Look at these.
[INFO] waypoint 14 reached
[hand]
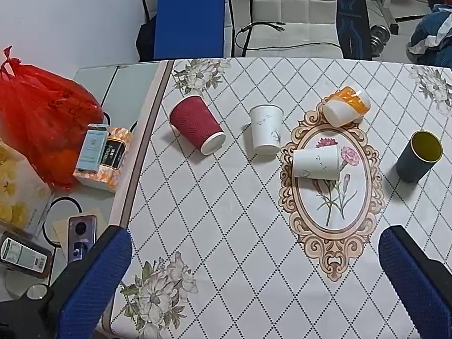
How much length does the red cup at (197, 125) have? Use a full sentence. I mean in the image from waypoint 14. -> Based on the photo, the length of the red cup at (197, 125) is estimated at 13.1 centimeters.
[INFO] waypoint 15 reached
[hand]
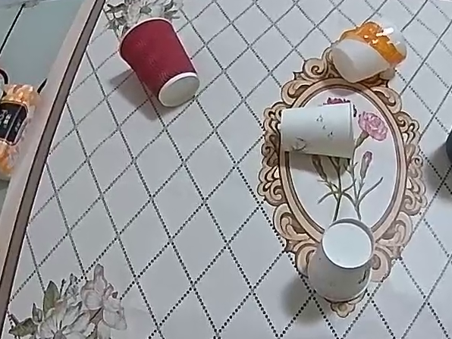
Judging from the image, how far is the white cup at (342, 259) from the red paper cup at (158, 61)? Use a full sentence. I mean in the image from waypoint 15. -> The estimated distance from the red paper cup at (158, 61) to the white cup at (342, 259) is 36.3 centimeters.
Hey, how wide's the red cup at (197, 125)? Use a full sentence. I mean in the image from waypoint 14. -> The physical width of the red cup at (197, 125) comes out to 8.0 centimeters.
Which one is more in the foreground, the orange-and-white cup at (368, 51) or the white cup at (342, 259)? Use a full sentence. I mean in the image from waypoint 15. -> Between the orange-and-white cup at (368, 51) and the white cup at (342, 259), the one that comes first in depth is the white cup.
